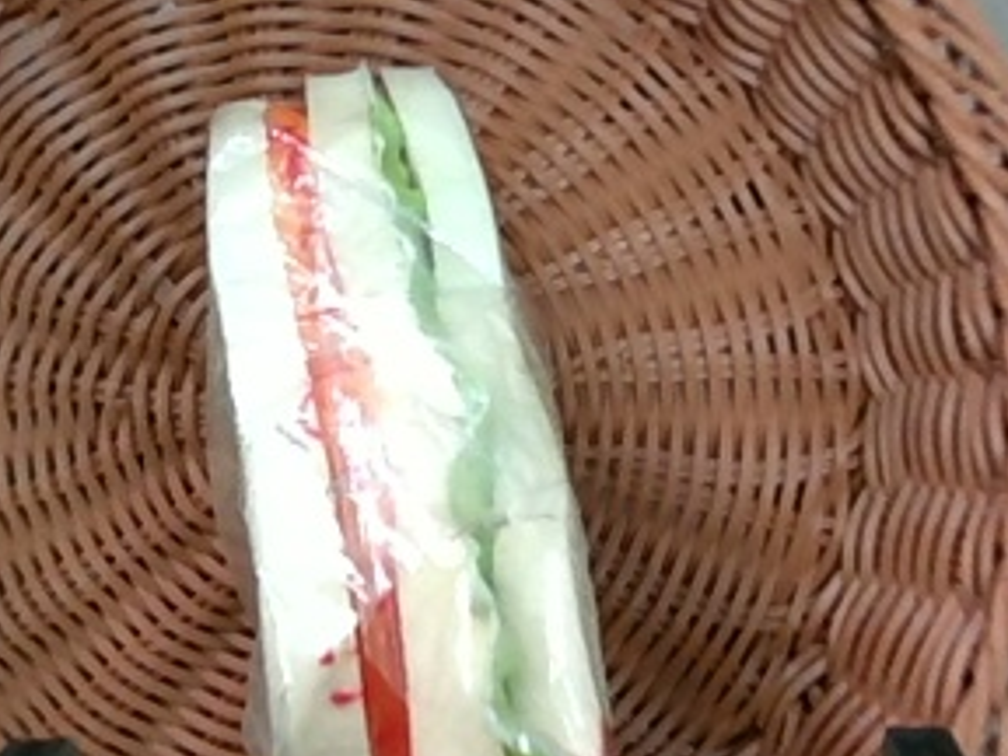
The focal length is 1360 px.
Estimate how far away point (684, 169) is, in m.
0.286
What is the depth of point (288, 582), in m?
0.188
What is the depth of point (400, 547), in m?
0.190
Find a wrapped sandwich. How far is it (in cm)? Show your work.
Pixel: (400, 484)
Endpoints: (234, 510), (564, 471)
Span in pixels = sqrt((564 - 234)^2 + (510 - 471)^2) = 332 px
True span ≈ 4.9 cm
Distance = focal length * true span / span in pixels = 1360 * 4.9 / 332 = 20.1 cm
